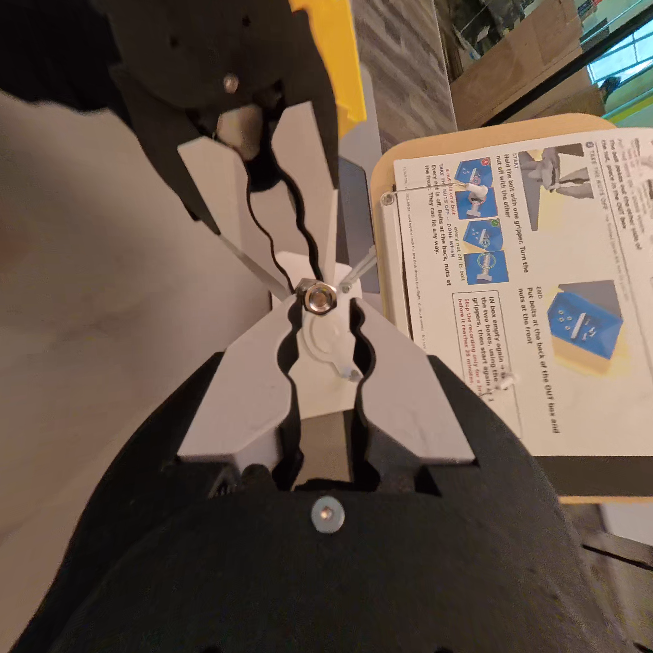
Prompt: Is pixel (95, 317) nearer to the camera than pixel (348, 182), or the other way round?
a: pixel (95, 317)
b: pixel (348, 182)
Response: a

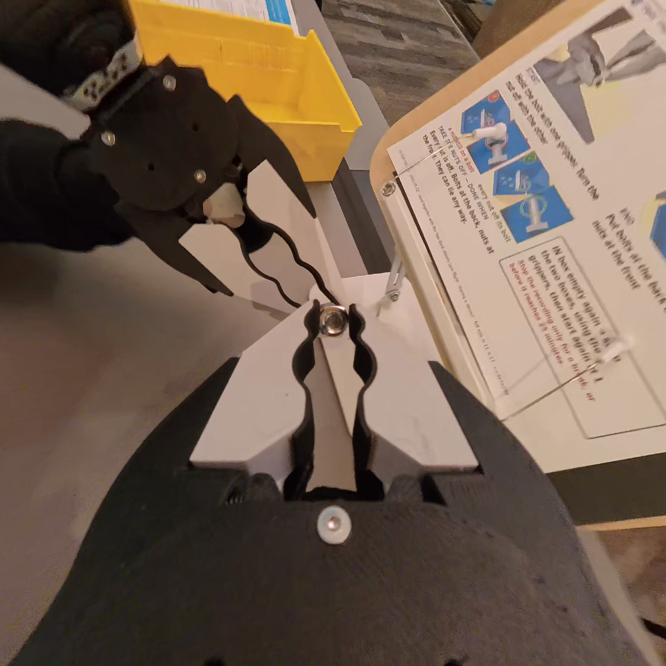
Prompt: Is pixel (537, 225) nearer to the camera than pixel (390, 180), or the other way round?
a: pixel (390, 180)
b: pixel (537, 225)
Response: b

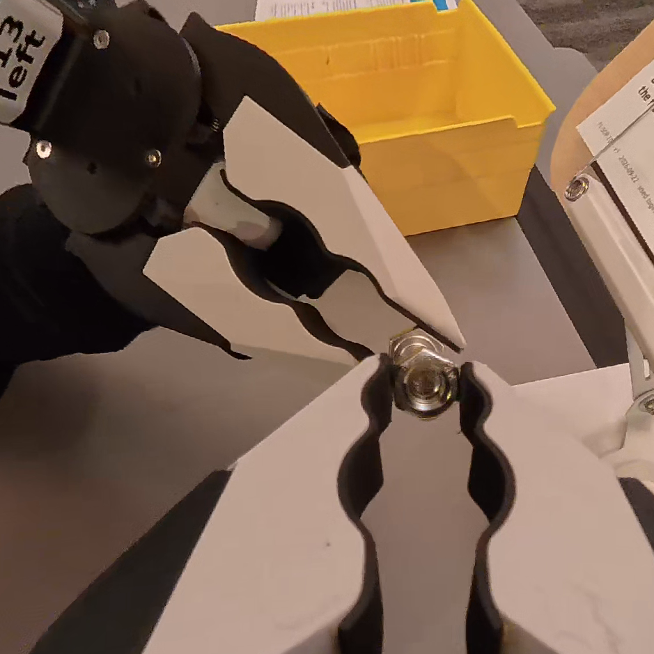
Prompt: Is pixel (529, 278) nearer to the camera than pixel (152, 232), or the other way round?
a: pixel (529, 278)
b: pixel (152, 232)
Response: b

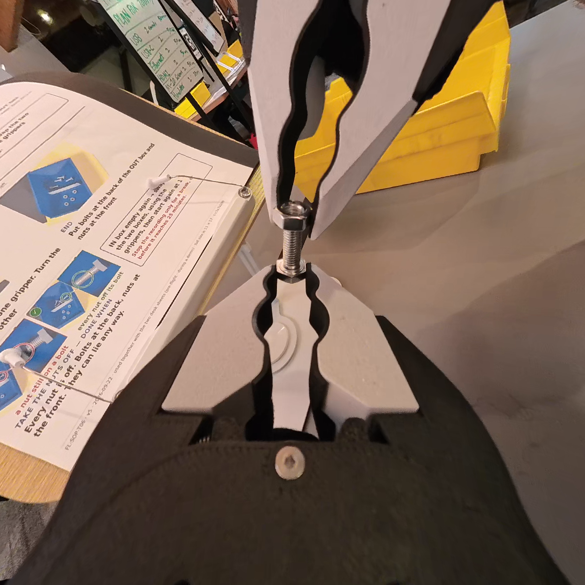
Prompt: Is pixel (372, 44) nearer to the camera than pixel (554, 385), or the other way round?
a: pixel (372, 44)
b: pixel (554, 385)
Response: a

